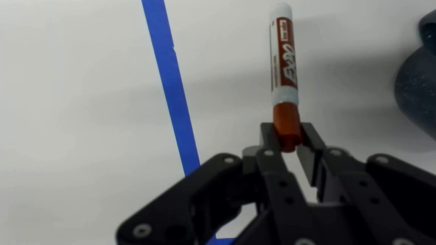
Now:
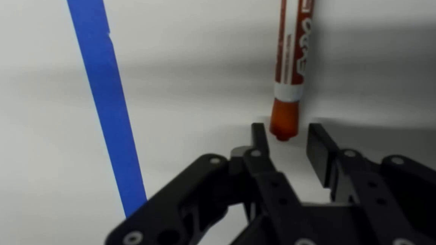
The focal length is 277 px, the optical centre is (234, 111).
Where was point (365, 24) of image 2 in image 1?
[322, 25]
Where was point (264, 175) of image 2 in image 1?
on the gripper
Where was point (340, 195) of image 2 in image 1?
on the gripper
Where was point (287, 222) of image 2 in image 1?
on the gripper
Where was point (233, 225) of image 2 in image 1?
hidden
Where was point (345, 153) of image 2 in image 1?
on the gripper
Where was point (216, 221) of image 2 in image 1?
on the gripper
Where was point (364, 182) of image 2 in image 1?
on the gripper
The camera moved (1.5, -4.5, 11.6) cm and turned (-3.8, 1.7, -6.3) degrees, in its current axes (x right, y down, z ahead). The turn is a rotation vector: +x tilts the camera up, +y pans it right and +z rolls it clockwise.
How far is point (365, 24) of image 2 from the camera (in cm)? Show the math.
Match in image 1: (322, 25)
Lens distortion: small
Without the rotation = (322, 25) rotated by (3.8, -1.7, 6.3) degrees = (325, 15)
Parallax in x = 325 - 365 = -40 px
Pixels from centre = 325 - 234 = 91 px
Depth = (focal length · move right - pixels from centre · move ahead) / parallax = (277 · 1.5 - 91 · 11.6) / (-40) = (415.5 - 1055.6) / (-40) = -640.1 / (-40) = 16.0 cm
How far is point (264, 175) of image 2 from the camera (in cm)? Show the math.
Match in image 1: it moves with the camera, so can't triangulate
Depth ≈ 10.3 cm
